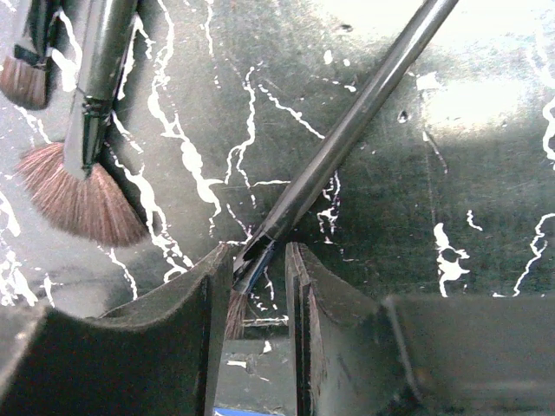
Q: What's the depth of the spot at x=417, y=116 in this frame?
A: 117 millimeters.
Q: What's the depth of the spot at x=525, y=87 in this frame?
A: 104 millimeters.
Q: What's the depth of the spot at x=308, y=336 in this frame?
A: 92 millimeters.
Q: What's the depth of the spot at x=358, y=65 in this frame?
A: 115 millimeters.
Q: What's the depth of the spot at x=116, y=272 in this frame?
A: 195 millimeters.
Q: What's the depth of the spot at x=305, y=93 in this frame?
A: 124 millimeters.
